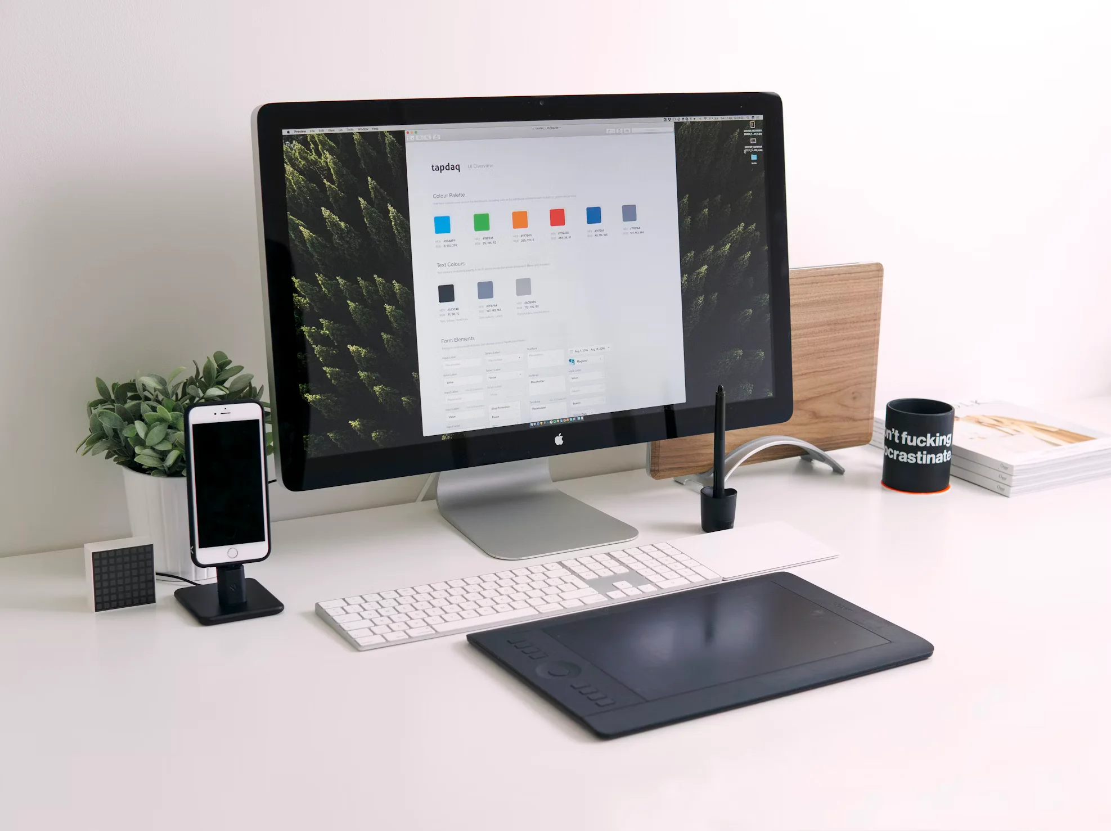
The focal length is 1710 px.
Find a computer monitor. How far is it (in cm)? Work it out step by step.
Location: (517, 289)
Endpoints: (268, 329), (783, 249)
Span in pixels = √((783 − 268)² + (329 − 249)²) = 521 px
Real span ≈ 52.9 cm
Distance = focal length × real span / span in pixels = 1710 × 52.9 / 521 = 173.6 cm
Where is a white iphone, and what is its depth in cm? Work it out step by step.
Location: (226, 483)
Endpoints: (223, 405), (230, 564)
Span in pixels = √((230 − 223)² + (564 − 405)²) = 159 px
Real span ≈ 14.7 cm
Distance = focal length × real span / span in pixels = 1710 × 14.7 / 159 = 158.1 cm
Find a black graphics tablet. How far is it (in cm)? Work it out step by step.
Location: (697, 651)
Endpoints: (470, 641), (927, 641)
Span in pixels = 927 − 470 = 457 px
Real span ≈ 39.8 cm
Distance = focal length × real span / span in pixels = 1710 × 39.8 / 457 = 148.9 cm
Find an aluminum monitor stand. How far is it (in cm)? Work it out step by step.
Location: (522, 512)
Endpoints: (436, 490), (633, 537)
Span in pixels = √((633 − 436)² + (537 − 490)²) = 203 px
Real span ≈ 21.7 cm
Distance = focal length × real span / span in pixels = 1710 × 21.7 / 203 = 182.8 cm
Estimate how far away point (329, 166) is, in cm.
163.3
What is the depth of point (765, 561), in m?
1.696
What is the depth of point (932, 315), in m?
2.266
